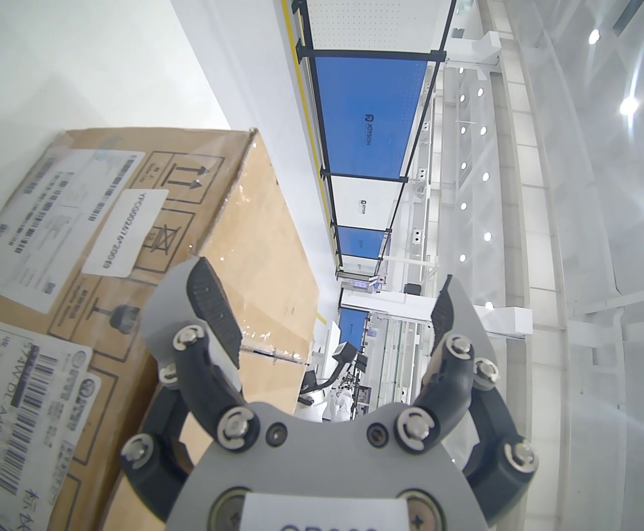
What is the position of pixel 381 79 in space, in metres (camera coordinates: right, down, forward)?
(0.450, -1.566, 1.956)

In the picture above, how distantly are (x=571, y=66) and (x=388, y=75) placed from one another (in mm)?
4551

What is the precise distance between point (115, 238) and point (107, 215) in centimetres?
1.8

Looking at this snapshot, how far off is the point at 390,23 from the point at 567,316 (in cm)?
507.4

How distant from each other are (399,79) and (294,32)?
903 mm

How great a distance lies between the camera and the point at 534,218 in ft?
14.422

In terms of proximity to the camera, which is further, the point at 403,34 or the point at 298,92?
the point at 298,92

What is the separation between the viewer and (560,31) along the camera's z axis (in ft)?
12.062

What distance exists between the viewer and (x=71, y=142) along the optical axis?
6.14 inches

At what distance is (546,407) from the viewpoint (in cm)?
390.0

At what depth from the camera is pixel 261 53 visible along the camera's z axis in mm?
1415

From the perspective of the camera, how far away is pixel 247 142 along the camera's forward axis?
14.1cm

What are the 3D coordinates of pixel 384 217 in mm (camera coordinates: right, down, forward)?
(919, -771, 3865)

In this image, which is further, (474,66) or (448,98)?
(448,98)

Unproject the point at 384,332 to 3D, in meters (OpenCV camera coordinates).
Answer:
(1.685, 1.953, 7.010)

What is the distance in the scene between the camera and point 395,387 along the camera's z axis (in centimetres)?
677.4

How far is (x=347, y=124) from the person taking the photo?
243.8 centimetres

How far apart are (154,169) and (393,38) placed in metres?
2.294

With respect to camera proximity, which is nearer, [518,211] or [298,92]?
[298,92]

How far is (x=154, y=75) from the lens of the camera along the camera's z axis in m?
0.225

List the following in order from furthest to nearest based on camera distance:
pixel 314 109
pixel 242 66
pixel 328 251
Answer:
pixel 328 251 → pixel 314 109 → pixel 242 66

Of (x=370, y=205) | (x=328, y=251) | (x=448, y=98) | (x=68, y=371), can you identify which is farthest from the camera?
(x=448, y=98)

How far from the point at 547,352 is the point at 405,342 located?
3.397 m
